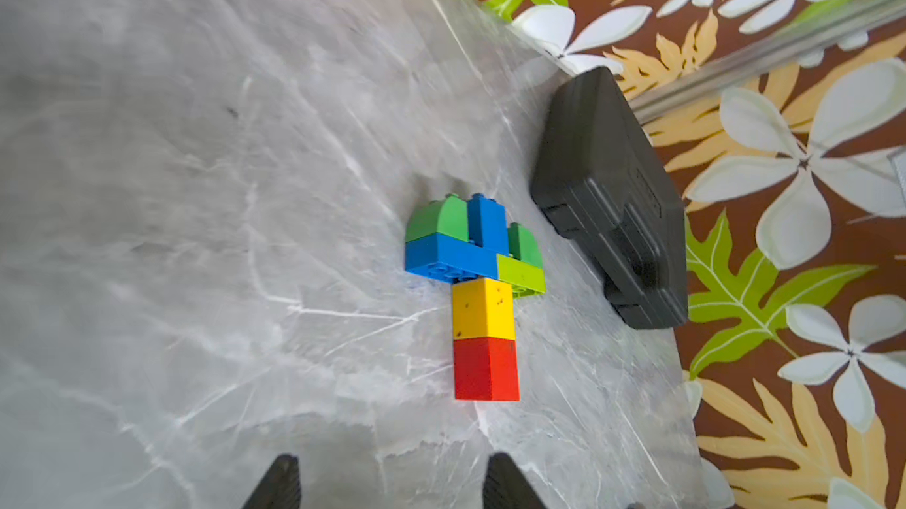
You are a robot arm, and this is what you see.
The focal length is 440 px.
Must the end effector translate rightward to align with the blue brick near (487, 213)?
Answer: yep
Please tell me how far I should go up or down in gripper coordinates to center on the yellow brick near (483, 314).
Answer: 10 cm down
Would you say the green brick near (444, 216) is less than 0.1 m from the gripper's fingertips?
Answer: nope
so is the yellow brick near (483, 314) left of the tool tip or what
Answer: nope
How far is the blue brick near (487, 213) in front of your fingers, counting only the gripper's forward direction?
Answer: about 24 cm
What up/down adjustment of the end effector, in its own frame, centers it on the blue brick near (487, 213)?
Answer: 5 cm down
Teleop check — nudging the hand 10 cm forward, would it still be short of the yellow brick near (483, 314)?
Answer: yep
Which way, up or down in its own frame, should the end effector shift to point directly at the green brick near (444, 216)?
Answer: down
